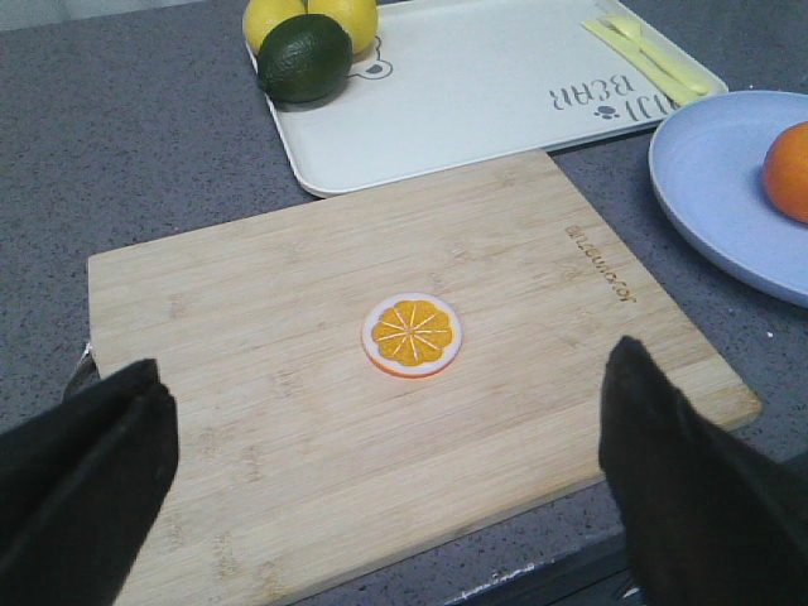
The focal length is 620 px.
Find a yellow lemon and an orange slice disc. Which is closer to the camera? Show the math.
Yellow lemon: pixel (256, 22), depth ≈ 53.7 cm
Orange slice disc: pixel (410, 331), depth ≈ 35.2 cm
Depths: 35.2 < 53.7
Answer: orange slice disc
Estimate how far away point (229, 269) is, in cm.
38.7
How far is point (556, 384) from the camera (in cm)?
33.4
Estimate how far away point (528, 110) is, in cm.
52.7
